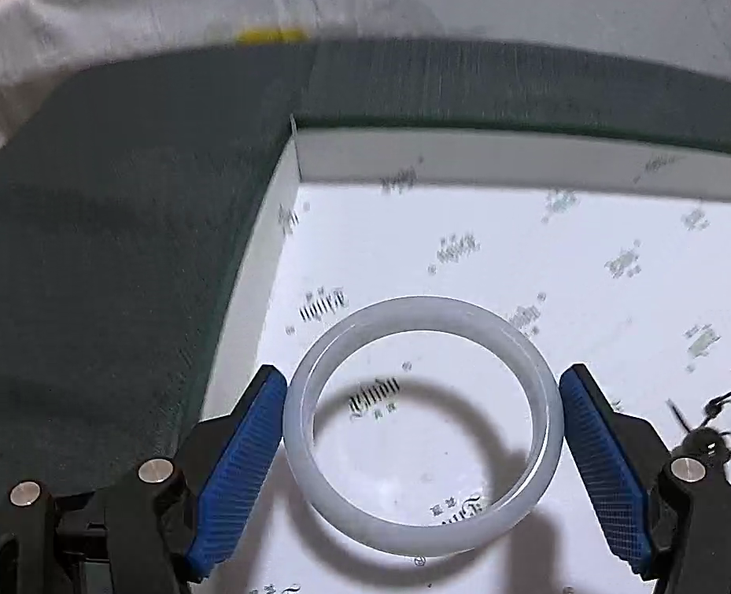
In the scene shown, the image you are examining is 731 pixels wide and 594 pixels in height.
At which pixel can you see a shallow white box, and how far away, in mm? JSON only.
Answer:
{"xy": [570, 153], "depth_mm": 201}

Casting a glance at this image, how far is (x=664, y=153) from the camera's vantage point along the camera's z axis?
0.633ft

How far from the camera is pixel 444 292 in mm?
183

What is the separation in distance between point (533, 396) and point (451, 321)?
30 millimetres

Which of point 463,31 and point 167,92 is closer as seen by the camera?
point 167,92

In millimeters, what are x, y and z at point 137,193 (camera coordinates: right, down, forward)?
(-120, -51, 229)

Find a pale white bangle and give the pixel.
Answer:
(425, 452)

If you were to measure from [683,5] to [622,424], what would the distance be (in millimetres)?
446

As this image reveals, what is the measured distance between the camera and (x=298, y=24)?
398 mm

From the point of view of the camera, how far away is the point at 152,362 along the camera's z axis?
17.0 centimetres

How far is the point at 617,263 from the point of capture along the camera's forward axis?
0.18m

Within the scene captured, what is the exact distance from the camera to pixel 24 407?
15.7cm

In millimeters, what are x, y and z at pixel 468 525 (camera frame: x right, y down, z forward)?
(21, 51, 98)

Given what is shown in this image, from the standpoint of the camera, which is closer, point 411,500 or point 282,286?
point 411,500

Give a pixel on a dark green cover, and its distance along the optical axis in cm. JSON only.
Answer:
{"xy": [31, 295], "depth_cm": 19.0}

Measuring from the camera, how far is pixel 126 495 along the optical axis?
0.235ft

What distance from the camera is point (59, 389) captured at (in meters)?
0.16

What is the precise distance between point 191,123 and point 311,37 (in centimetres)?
17.9

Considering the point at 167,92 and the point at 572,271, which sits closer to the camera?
the point at 572,271

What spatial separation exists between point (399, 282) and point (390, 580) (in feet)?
0.36
